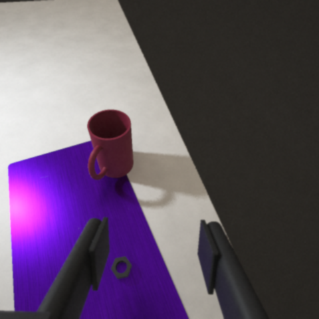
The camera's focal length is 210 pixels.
Check which of the surface at [231, 172] and the nut seen at [116, 264] is farther from the camera.
Answer:
surface at [231, 172]
What distance is the surface at [253, 167] from the camera at? In feet, please. Round it. Just the number.
Answer:
5
How far off is the mug seen at [111, 149] from whoever took this picture? In feet, please. Round it. Just the number.
Answer:
1
